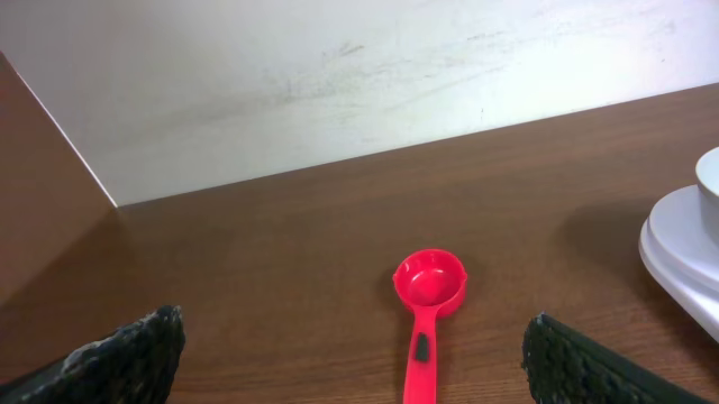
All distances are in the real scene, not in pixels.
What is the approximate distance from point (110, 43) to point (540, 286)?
2.232 ft

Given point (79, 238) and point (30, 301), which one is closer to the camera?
point (30, 301)

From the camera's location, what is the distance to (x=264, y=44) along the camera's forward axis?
555 millimetres

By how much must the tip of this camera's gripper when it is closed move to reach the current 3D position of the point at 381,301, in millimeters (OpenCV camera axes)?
(20, 54, 230)

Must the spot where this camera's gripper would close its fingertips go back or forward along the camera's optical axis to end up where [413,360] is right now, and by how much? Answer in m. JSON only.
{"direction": "forward", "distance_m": 0.159}

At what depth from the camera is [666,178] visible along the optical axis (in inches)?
14.52

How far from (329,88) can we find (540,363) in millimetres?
550

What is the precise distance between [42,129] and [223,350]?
0.561m

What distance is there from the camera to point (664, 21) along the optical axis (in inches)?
19.92

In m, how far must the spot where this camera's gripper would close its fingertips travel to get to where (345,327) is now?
0.228

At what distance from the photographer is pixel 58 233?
595 mm

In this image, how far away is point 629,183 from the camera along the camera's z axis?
37.8cm

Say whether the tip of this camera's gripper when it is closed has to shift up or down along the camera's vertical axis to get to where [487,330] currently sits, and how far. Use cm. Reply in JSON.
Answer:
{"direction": "down", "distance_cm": 6.2}

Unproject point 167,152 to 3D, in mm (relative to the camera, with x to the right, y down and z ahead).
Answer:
(-347, -92, 655)

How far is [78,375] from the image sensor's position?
6.3cm

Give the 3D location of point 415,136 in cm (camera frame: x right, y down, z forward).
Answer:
(9.3, -11.2, 61.6)

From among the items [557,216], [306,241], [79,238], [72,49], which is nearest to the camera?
[557,216]

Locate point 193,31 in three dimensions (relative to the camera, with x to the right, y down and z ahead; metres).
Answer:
(-0.253, -0.261, 0.551)

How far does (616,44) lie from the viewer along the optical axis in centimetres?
52.4

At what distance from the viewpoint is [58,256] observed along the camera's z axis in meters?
0.578

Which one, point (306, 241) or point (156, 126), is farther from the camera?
point (156, 126)

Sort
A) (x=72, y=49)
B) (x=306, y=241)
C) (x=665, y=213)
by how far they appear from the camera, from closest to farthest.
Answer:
1. (x=665, y=213)
2. (x=306, y=241)
3. (x=72, y=49)

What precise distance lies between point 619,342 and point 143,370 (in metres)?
0.278

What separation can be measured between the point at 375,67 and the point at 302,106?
134mm

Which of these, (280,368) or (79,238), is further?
(79,238)

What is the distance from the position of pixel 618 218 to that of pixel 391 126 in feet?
1.181

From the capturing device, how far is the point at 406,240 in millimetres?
391
